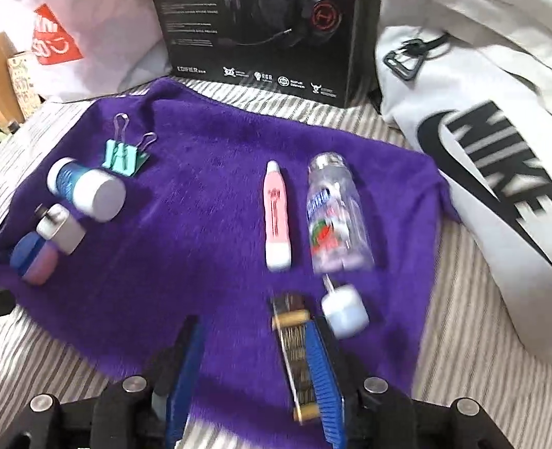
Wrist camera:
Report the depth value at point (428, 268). 172 millimetres
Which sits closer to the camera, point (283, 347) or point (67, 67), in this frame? point (283, 347)
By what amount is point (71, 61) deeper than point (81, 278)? 56 millimetres
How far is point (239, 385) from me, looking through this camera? 169 millimetres
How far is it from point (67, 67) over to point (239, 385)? 370 millimetres
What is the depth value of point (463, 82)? 177 millimetres
